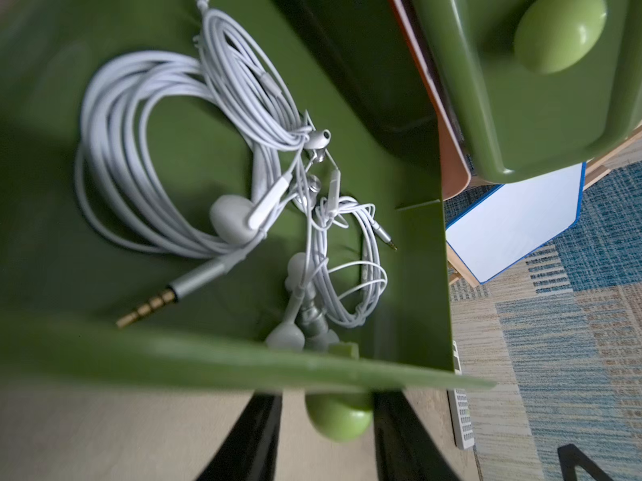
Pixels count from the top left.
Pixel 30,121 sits 2.9 inches from the camera.
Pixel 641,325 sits 18.5 inches from the camera.
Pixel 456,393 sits 19.0 inches from the camera.
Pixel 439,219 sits 7.3 inches from the camera.
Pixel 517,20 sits 3.5 inches from the camera.
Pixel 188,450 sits 5.5 inches from the camera.
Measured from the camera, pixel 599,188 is 21.5 inches away.
